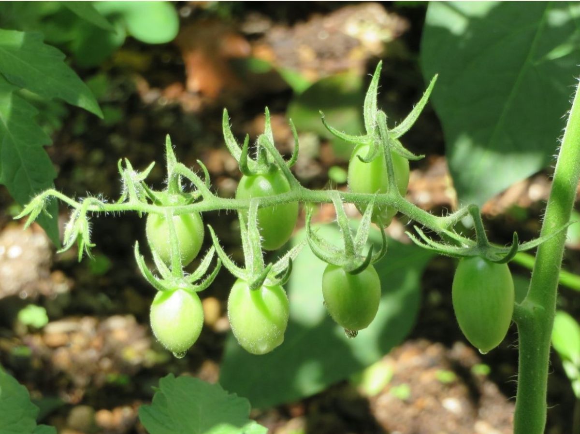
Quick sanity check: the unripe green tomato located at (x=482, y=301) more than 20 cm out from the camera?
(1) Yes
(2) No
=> 1
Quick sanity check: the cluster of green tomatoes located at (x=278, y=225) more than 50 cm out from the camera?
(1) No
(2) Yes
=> 1
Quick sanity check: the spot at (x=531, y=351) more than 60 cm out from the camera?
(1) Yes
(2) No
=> 2
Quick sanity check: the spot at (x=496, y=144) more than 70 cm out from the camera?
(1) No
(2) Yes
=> 1
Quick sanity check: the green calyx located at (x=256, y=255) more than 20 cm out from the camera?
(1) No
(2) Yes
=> 2
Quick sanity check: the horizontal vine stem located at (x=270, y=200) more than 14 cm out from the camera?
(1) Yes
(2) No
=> 1
